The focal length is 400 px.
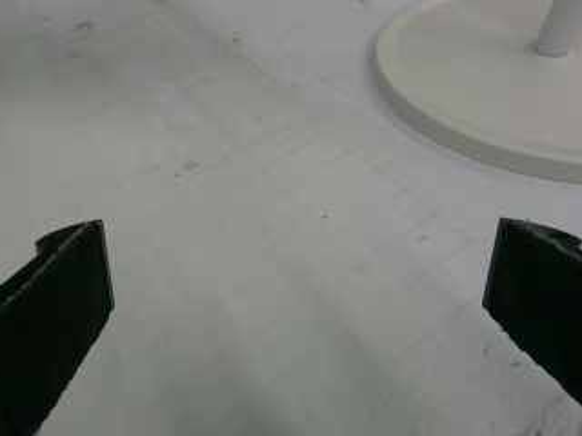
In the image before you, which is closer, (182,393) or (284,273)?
(182,393)

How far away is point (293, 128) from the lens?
0.779 feet

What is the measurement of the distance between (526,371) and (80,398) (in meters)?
0.160

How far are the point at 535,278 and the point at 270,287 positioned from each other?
105 millimetres

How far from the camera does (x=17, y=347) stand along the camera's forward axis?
58 mm

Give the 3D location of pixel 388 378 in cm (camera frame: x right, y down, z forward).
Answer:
(3.4, 5.7, 14.3)

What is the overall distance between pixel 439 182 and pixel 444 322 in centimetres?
7.6

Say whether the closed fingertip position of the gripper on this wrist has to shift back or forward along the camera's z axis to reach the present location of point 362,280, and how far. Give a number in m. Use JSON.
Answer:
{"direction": "forward", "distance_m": 0.057}

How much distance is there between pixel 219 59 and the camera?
0.295m

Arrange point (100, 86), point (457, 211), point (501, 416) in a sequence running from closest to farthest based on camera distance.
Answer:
point (501, 416)
point (457, 211)
point (100, 86)

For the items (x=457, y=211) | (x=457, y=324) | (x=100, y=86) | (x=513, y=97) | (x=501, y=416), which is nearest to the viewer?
(x=501, y=416)

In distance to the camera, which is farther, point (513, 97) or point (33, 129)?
point (33, 129)

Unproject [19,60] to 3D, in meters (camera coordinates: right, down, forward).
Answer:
(-0.232, -0.135, 0.315)

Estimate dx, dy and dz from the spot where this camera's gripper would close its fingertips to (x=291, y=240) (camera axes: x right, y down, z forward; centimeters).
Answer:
(0.2, 0.4, 7.1)

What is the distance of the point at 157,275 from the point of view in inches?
6.86

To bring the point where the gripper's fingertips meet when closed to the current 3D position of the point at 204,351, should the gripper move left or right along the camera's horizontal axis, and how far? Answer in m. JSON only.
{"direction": "left", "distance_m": 0.032}

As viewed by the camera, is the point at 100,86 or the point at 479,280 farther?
the point at 100,86

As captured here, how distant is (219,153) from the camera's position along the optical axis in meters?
0.226

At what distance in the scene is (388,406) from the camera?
5.41 inches

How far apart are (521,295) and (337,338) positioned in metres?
0.079

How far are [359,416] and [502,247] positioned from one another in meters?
0.078

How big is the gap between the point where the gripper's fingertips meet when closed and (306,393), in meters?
0.063

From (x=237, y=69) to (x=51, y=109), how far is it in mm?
135

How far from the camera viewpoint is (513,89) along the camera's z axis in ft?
0.761

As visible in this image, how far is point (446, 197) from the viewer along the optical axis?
0.197 meters

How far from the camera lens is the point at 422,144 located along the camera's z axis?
8.79 inches

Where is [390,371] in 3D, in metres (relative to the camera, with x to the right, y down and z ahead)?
(0.035, 0.055, 0.145)
